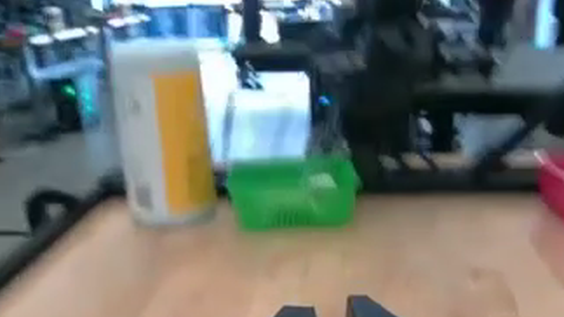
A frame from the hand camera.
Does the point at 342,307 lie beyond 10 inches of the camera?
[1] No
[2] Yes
2
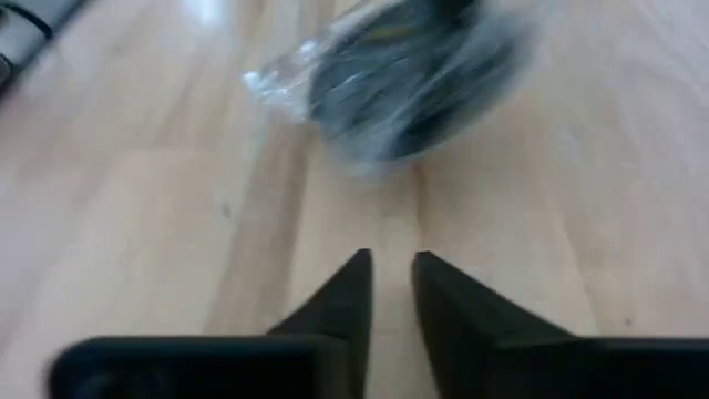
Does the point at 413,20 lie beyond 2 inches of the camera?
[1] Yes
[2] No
1
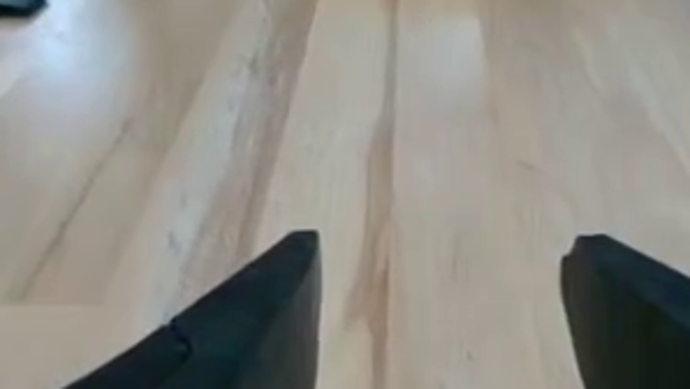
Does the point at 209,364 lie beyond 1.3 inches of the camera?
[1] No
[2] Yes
2
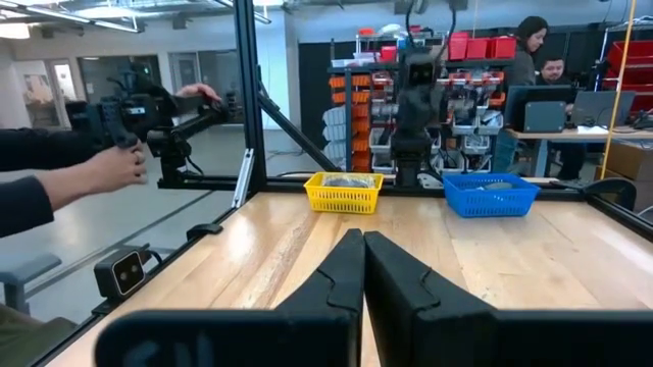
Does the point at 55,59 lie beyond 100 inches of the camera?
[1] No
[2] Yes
2
